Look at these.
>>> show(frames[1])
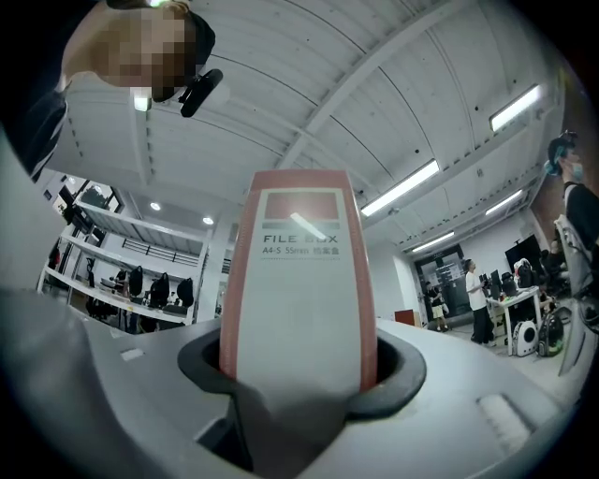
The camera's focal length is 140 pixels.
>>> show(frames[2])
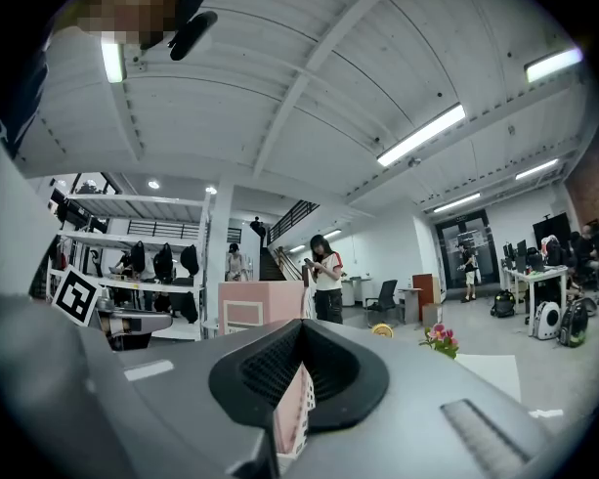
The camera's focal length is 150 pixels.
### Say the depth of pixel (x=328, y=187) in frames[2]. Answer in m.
2.87

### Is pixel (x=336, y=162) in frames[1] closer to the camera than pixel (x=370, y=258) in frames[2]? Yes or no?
yes

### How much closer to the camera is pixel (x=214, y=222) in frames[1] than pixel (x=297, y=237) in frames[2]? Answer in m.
3.24

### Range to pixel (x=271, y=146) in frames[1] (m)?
1.51

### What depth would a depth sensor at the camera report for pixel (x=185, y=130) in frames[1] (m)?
1.15

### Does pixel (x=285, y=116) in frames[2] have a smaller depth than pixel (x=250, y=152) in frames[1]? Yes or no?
yes

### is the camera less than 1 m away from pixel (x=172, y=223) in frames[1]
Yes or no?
no

